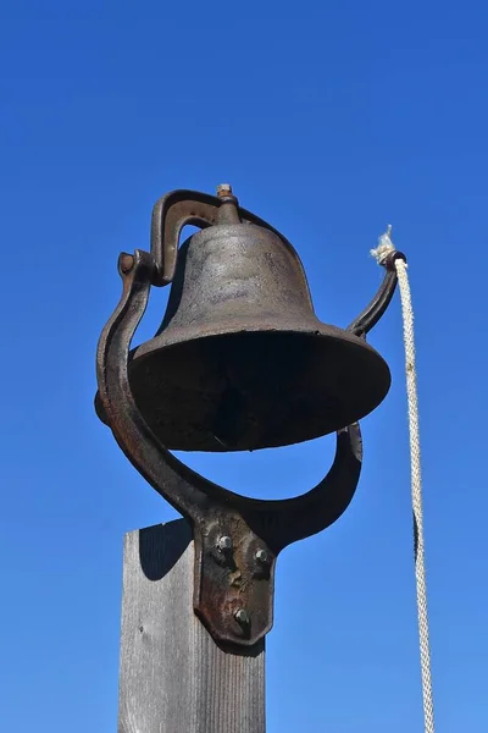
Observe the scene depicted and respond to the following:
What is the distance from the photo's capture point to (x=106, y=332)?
8.91 ft

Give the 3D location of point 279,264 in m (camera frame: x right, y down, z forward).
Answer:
(0.10, -0.28, 3.21)

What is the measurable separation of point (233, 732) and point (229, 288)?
113cm

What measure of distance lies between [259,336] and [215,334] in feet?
1.86

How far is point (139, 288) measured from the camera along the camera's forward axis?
2.82 metres

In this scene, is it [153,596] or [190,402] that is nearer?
[153,596]

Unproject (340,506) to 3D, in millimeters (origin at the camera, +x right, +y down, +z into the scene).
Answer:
(259, 373, 3084)

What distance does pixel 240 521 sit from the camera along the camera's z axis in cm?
280

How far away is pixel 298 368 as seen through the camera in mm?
3340

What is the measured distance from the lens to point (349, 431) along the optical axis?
10.5ft

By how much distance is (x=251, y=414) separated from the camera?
334cm

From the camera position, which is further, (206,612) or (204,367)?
(204,367)

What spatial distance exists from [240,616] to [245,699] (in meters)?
0.19

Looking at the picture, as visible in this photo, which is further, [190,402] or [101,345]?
[190,402]

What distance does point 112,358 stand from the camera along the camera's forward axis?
2.71 metres

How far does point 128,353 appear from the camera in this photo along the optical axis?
2762 mm

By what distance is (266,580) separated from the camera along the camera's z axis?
280 cm

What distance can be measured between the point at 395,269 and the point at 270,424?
58 centimetres

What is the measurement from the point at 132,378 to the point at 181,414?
8.9 inches

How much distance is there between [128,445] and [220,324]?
385 mm

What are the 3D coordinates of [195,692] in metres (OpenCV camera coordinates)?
(-0.11, 0.72, 2.54)
